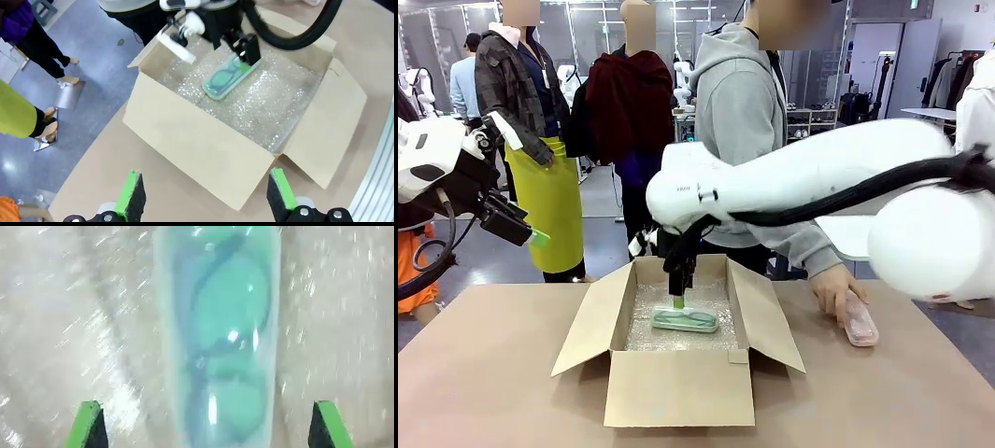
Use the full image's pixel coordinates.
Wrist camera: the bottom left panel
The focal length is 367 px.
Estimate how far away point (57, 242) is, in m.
0.188
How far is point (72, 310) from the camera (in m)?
0.207
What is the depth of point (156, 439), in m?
0.251
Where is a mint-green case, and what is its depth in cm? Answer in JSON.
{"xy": [218, 332], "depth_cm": 19.2}
